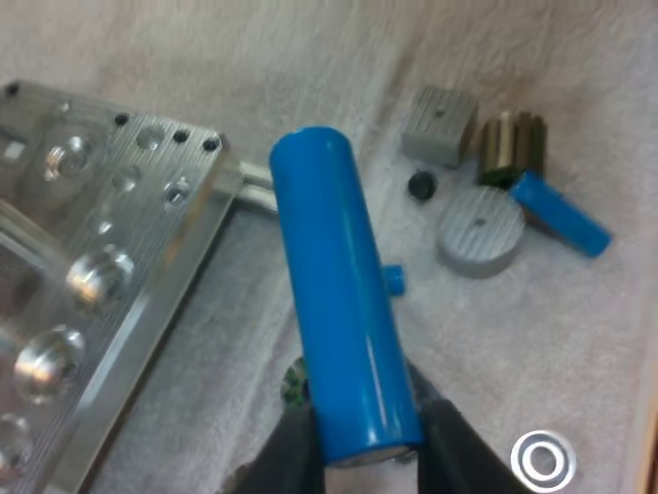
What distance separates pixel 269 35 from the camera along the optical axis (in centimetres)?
48.1

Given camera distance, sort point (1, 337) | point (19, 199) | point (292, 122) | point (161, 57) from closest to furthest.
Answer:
point (1, 337)
point (19, 199)
point (292, 122)
point (161, 57)

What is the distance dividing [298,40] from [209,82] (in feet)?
0.244

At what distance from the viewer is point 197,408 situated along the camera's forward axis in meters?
0.371

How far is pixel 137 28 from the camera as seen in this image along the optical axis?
0.508 m

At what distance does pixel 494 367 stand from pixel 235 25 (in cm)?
32.7

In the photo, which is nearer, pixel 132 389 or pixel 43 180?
pixel 132 389

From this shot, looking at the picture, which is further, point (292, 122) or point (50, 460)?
point (292, 122)

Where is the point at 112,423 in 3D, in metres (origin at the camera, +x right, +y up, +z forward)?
(-0.128, -0.092, 0.352)

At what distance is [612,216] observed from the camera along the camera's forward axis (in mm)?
377

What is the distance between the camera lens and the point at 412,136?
39.2 centimetres

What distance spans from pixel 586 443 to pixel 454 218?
5.46 inches

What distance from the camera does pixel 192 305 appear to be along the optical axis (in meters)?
0.398

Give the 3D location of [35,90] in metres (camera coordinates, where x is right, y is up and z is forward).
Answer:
(-0.206, 0.113, 0.423)

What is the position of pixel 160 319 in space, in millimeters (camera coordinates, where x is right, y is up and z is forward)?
(-106, -35, 367)

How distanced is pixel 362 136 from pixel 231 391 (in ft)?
0.623

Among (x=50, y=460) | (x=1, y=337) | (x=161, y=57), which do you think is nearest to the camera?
(x=50, y=460)

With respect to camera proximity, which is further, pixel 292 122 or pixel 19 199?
pixel 292 122

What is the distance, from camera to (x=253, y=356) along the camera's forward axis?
378 millimetres

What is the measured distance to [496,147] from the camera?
1.214 feet

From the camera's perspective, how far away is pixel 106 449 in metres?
0.370

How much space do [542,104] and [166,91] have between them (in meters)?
0.273

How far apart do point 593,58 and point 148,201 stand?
12.00 inches
